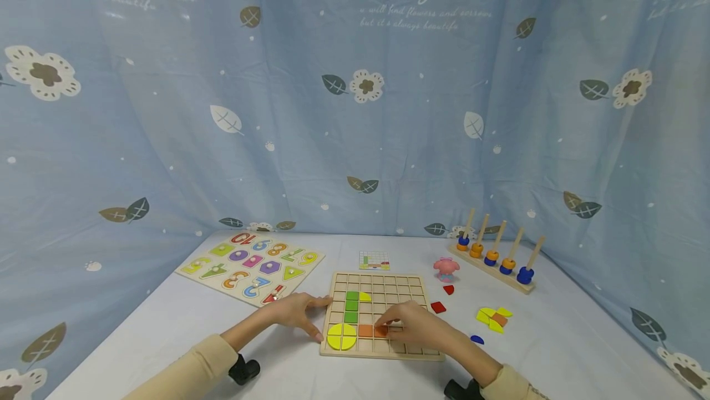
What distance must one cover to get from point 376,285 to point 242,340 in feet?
1.013

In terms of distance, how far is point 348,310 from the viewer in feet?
1.744

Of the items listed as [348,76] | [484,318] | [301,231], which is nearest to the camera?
[484,318]

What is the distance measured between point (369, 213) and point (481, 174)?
338mm

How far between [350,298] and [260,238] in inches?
14.03

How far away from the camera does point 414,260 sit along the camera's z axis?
699mm

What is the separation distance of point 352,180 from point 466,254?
39.4cm

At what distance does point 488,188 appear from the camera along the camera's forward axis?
30.07 inches

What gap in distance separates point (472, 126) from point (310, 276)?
22.70 inches

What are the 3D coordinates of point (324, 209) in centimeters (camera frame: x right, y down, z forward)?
(-9.9, 3.1, 76.4)

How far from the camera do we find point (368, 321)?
50.5cm

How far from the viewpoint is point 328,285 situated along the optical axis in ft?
1.952

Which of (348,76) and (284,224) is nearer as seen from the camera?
(348,76)

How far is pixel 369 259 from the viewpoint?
2.281 ft

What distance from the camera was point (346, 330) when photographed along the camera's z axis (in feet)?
1.597

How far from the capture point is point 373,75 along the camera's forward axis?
59.5 cm

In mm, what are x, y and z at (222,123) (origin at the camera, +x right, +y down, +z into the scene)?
(-324, -204, 618)

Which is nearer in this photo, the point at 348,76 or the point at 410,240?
the point at 348,76

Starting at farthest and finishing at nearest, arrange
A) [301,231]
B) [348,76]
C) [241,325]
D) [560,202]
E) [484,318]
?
1. [301,231]
2. [560,202]
3. [348,76]
4. [484,318]
5. [241,325]

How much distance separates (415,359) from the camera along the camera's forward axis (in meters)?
0.444

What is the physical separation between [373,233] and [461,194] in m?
0.292

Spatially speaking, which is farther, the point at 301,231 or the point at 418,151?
the point at 301,231

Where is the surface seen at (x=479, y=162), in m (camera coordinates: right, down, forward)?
(0.332, -0.114, 0.702)
